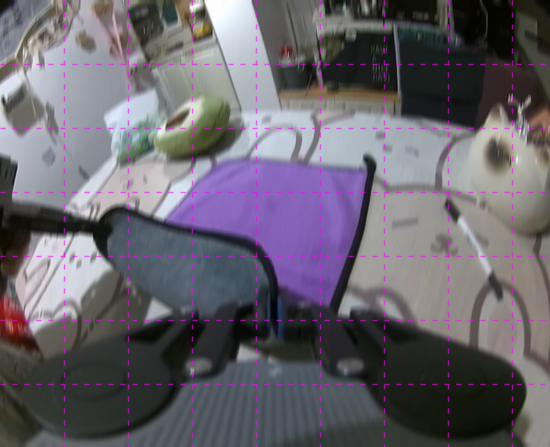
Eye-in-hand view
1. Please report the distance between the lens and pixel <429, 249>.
25.0 centimeters
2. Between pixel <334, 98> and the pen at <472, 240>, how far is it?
191.0 centimeters
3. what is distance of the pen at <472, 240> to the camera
23.4 centimeters
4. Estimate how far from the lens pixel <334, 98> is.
178.9 centimeters
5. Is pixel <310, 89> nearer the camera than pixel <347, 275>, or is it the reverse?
pixel <347, 275>
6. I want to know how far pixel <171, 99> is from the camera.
244.5 centimeters
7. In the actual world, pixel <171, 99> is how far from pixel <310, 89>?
160.8 centimeters
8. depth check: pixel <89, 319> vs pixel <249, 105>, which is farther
pixel <249, 105>
